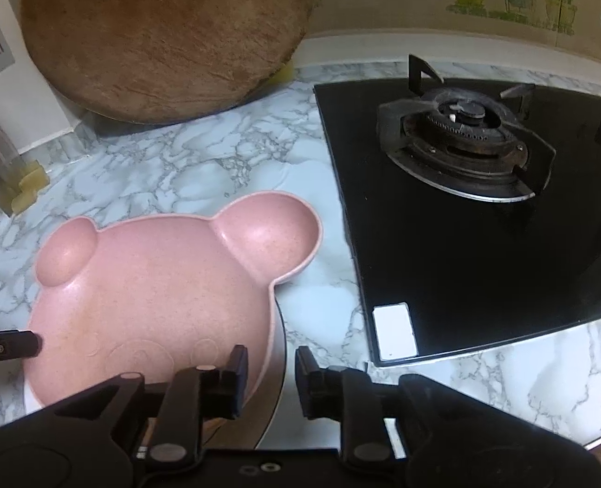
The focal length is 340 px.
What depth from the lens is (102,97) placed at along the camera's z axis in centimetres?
39.3

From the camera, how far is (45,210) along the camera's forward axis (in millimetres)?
383

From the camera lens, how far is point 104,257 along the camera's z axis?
22.8cm

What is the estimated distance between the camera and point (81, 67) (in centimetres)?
34.7

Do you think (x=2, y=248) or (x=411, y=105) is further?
(x=2, y=248)

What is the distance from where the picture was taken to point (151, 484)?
0.141 feet

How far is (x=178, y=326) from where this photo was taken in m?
0.196

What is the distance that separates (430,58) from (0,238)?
0.750 metres

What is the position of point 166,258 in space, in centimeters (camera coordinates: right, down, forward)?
(-8.7, 0.8, 21.2)

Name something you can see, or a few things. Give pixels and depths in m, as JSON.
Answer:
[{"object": "pink bear-shaped plate", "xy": [154, 296], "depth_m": 0.207}, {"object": "black gas hob", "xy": [488, 217], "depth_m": 0.270}]

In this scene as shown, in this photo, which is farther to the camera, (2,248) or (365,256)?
(2,248)

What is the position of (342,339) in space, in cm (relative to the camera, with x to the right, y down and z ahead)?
(2.9, 6.3, 22.5)

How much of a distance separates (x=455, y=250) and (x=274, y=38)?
0.330 meters

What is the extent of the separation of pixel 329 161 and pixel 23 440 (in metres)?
0.344

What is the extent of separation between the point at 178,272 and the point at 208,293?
0.026 m

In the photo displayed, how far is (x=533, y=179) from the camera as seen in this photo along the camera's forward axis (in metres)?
0.263

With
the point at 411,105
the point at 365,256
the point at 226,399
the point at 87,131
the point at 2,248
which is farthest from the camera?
the point at 87,131

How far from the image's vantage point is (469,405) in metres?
0.070
